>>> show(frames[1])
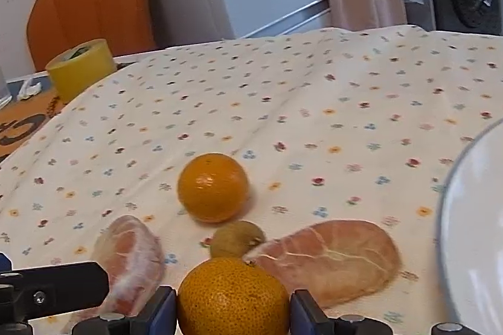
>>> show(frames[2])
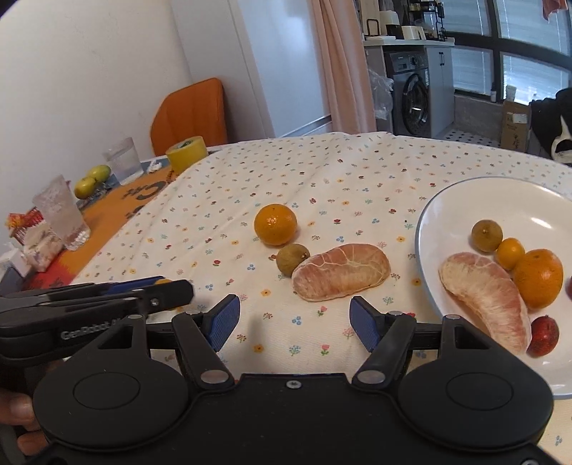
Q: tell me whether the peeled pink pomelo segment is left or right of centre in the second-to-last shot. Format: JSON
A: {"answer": "right"}
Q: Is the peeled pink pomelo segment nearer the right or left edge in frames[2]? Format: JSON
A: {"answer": "right"}
